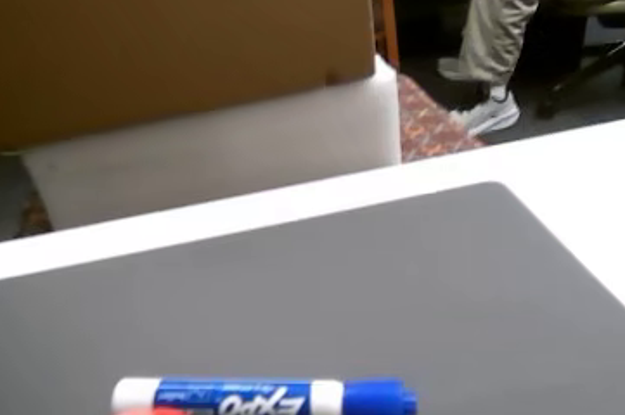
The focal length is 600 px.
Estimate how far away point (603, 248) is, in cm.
28.2
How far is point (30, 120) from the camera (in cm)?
49.4
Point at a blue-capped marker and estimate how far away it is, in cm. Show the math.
Location: (322, 403)
Edge pixels: (113, 402), (416, 404)
Size in pixels = √((416 - 113)² + (404 - 402)²) = 303 px
Real size ≈ 11.5 cm
Distance = focal length × real size / size in pixels = 600 × 11.5 / 303 = 22.8 cm
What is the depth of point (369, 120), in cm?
54.2
